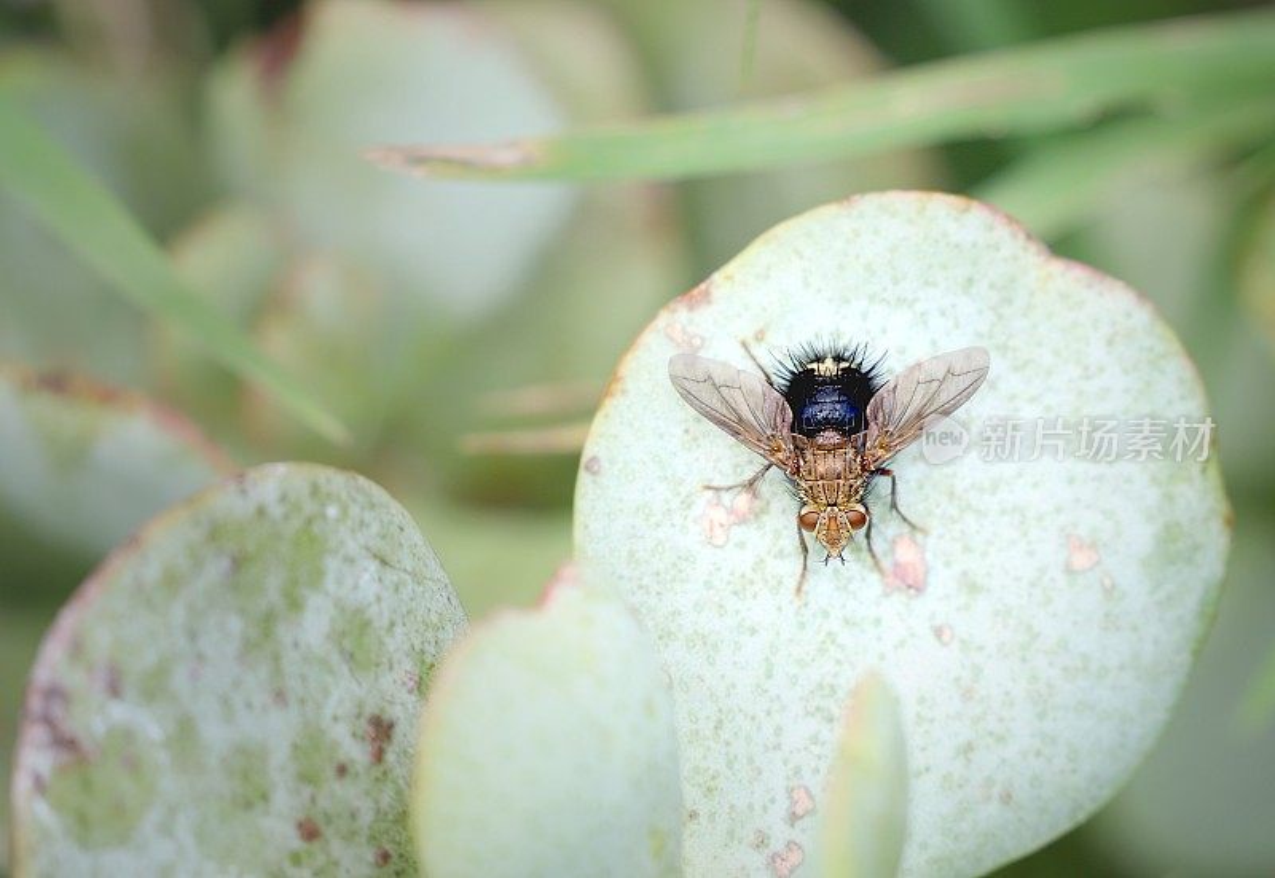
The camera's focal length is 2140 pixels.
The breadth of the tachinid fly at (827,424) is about 1.5 centimeters.
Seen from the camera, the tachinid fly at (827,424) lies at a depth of 11.6 centimeters.
